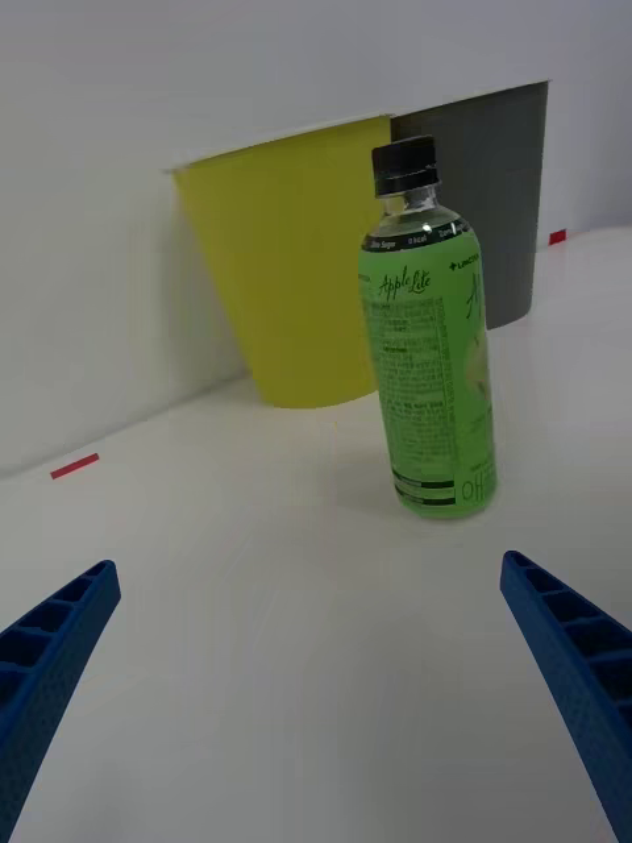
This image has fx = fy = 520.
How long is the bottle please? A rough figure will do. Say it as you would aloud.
twenty centimetres
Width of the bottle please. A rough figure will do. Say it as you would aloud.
six centimetres
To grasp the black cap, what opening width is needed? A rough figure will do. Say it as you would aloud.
three centimetres
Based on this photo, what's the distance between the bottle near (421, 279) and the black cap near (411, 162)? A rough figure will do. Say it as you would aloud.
five centimetres
